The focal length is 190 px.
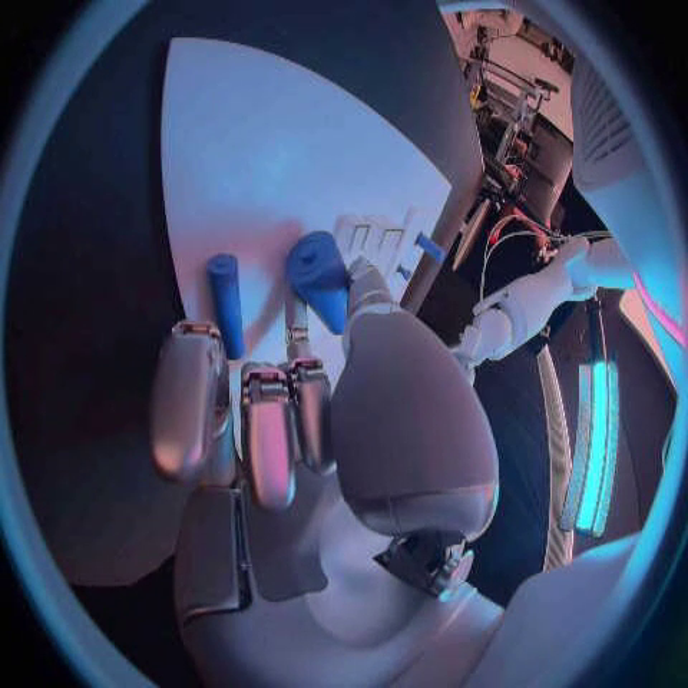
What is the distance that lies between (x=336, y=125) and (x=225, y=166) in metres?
0.064

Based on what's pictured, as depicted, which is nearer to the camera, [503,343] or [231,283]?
[231,283]

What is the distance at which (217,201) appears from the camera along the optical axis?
6.6 cm

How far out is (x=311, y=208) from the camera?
107mm

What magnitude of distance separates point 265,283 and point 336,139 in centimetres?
8.2

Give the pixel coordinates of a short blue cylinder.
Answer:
(320, 277)

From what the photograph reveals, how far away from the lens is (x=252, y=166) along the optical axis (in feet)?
0.224

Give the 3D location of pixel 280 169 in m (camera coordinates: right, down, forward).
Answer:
(-0.029, -0.068, 0.079)

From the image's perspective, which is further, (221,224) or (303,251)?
(303,251)

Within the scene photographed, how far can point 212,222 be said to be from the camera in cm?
6.9

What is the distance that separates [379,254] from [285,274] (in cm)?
8.7

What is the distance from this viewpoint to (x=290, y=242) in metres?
0.111

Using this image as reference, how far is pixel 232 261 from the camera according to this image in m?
0.078

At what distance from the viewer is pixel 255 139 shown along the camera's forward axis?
62mm

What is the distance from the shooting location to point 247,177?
0.228 ft

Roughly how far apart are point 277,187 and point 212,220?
3.5 cm

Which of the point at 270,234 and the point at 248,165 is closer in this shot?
the point at 248,165

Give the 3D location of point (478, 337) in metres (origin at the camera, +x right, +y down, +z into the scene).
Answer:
(0.281, -0.006, 0.334)
